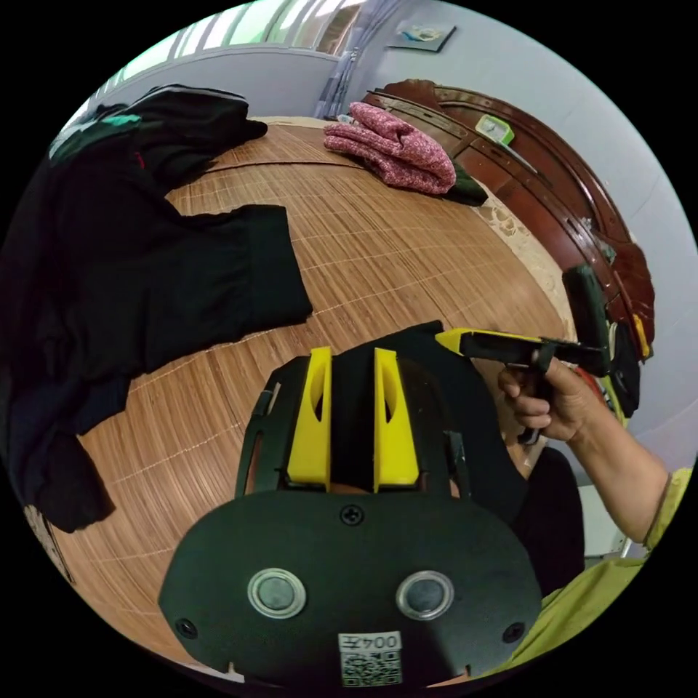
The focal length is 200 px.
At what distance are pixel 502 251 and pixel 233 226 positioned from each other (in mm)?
875

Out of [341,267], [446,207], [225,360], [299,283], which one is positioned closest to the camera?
[225,360]

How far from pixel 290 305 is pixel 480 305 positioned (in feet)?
1.23

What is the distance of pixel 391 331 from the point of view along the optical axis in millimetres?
266

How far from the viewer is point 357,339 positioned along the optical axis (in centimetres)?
24.4

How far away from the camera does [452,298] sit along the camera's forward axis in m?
0.34

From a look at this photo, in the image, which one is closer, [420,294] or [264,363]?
[264,363]

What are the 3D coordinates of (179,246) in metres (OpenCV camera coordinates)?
(-0.232, -0.147, 0.195)

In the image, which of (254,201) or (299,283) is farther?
(254,201)

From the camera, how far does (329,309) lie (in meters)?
0.25

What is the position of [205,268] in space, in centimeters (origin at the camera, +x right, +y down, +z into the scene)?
(-17.9, -10.7, 20.2)

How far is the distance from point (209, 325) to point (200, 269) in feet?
0.29

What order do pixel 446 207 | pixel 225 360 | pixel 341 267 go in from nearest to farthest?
1. pixel 225 360
2. pixel 341 267
3. pixel 446 207

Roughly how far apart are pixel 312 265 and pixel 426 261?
0.23m

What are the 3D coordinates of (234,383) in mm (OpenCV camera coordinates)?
(-114, 28, 182)

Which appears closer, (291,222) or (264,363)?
(264,363)

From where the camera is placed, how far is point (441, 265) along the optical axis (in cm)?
38.0

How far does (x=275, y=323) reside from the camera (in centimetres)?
21.5

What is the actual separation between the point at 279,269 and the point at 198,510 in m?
0.28

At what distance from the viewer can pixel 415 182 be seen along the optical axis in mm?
489

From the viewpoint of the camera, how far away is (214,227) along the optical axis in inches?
8.78

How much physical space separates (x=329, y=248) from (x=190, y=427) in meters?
0.30

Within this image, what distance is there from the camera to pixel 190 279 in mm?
190
